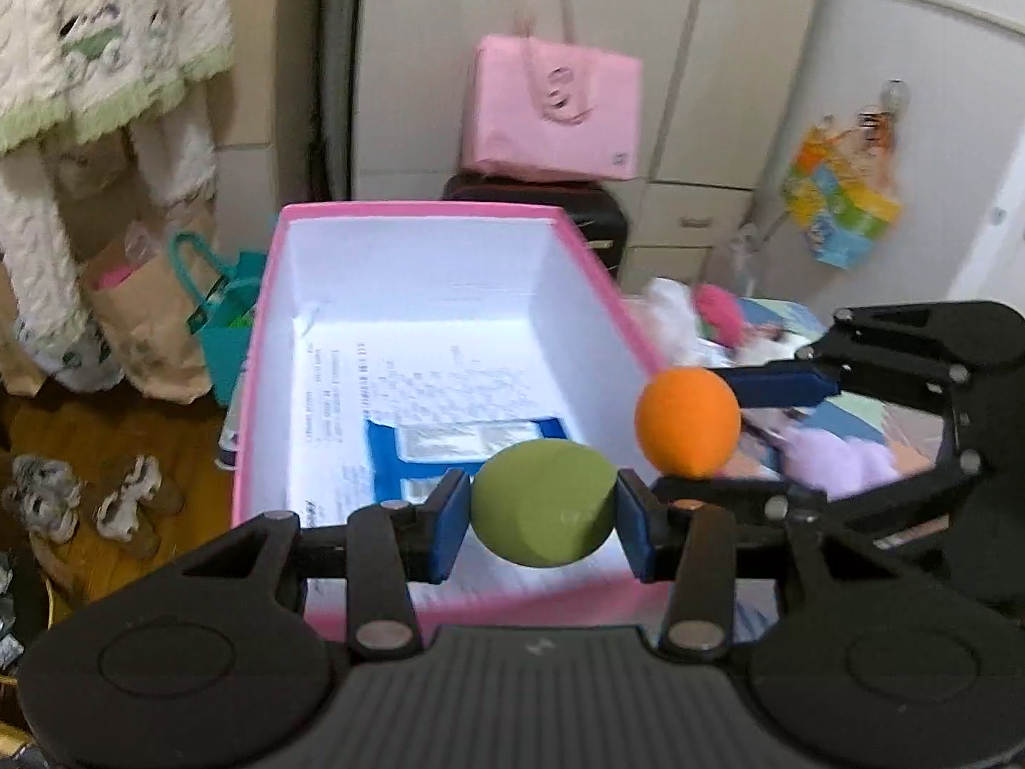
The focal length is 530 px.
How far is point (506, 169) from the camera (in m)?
0.929
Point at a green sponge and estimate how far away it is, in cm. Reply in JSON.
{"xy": [540, 497], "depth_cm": 13.2}
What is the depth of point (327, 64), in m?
0.986
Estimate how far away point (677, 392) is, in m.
0.184
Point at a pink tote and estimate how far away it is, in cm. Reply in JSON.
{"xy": [552, 111], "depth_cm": 89.5}
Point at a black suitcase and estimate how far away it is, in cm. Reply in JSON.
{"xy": [588, 203], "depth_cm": 97.7}
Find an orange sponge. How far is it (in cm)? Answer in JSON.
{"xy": [687, 416], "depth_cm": 17.8}
